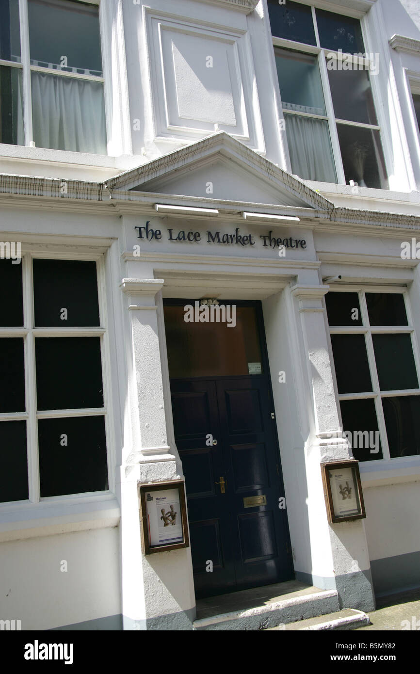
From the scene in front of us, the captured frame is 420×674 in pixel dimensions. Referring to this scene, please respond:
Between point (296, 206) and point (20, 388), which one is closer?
point (20, 388)

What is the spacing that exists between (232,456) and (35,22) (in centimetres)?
539

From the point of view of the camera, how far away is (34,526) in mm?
4547

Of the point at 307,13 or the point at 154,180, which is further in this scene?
the point at 307,13

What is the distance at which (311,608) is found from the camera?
16.6 feet

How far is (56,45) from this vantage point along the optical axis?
5961 millimetres

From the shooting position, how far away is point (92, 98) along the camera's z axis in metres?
6.05

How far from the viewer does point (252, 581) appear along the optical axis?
5.66 metres

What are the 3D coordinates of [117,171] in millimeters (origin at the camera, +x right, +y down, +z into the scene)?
(-1007, -1791, 5660)

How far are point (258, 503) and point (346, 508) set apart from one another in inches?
38.1

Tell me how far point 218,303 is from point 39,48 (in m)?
3.52

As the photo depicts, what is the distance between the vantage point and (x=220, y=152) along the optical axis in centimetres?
597

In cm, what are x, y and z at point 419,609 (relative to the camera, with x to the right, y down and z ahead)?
(212, 275, 527)

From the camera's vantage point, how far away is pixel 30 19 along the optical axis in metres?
5.89

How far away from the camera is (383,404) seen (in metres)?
6.62

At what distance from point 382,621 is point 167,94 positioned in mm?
6111

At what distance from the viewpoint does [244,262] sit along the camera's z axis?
5.80 m

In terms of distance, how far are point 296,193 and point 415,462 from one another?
3.58 meters

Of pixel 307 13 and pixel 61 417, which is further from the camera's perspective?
pixel 307 13

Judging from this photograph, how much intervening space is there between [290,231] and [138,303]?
2152 mm
